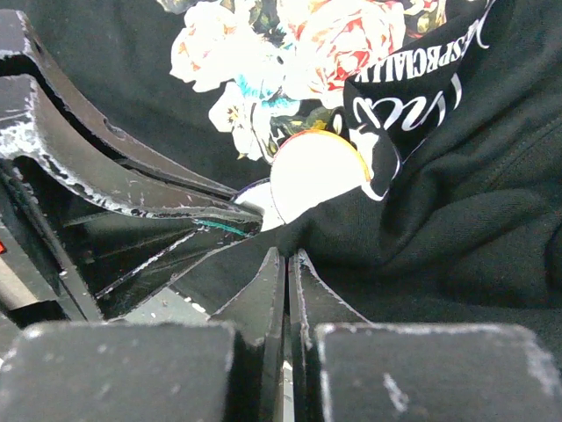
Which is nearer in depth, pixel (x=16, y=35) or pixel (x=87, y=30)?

pixel (x=16, y=35)

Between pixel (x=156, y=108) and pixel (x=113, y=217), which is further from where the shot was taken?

pixel (x=156, y=108)

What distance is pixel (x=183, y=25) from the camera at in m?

0.225

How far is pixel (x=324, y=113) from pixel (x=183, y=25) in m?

0.102

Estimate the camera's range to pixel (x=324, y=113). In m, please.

0.199

